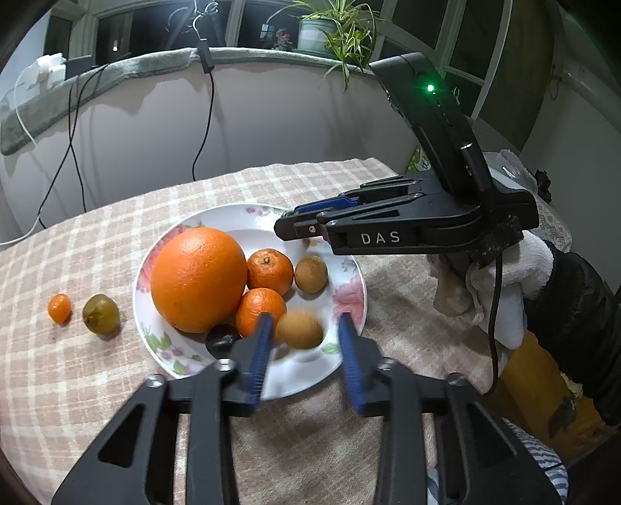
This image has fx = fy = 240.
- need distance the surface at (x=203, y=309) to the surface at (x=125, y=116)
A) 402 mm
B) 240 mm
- A
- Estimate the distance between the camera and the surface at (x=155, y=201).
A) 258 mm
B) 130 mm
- A
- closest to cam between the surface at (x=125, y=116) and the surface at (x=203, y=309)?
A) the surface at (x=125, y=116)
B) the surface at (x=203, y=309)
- B
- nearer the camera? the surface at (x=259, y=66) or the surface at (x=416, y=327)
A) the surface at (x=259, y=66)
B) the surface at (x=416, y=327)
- B
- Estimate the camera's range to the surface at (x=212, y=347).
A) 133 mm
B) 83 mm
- A
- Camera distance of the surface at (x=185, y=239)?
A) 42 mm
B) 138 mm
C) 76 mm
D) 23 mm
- B
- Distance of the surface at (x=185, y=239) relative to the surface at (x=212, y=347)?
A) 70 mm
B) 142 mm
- A
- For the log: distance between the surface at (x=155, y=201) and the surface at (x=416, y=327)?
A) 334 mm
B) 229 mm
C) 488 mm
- A
